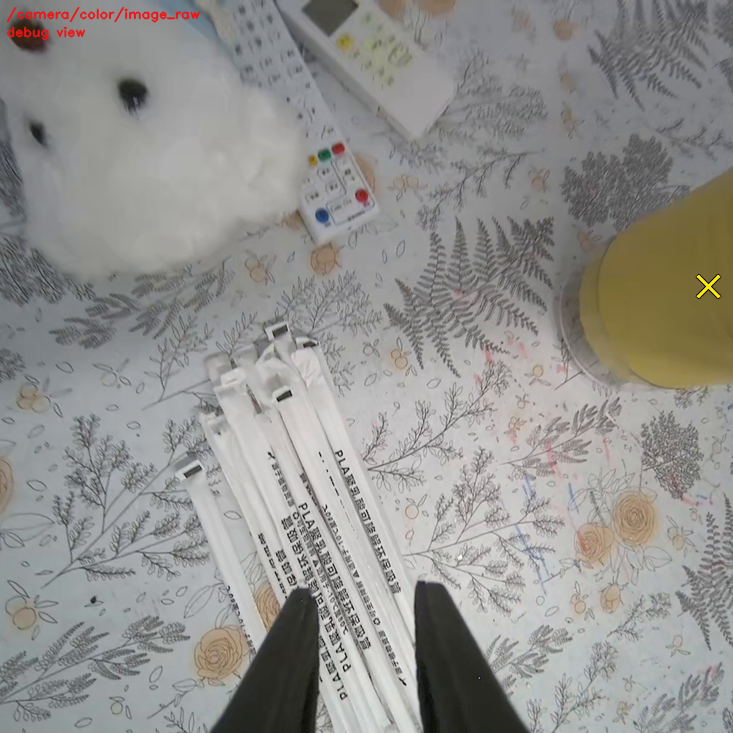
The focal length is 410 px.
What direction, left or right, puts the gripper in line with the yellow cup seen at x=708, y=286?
Right.
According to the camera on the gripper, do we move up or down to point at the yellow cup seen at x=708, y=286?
Up.
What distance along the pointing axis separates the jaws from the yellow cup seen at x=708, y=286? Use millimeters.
Approximately 131 millimeters.
